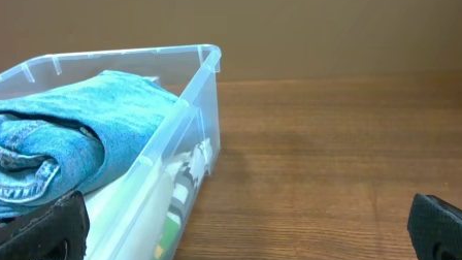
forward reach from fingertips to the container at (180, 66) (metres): 0.33
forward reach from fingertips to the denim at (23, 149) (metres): 0.11
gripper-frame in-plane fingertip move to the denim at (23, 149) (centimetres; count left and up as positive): (15, -6)
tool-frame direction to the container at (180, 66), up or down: down
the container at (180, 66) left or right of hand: left
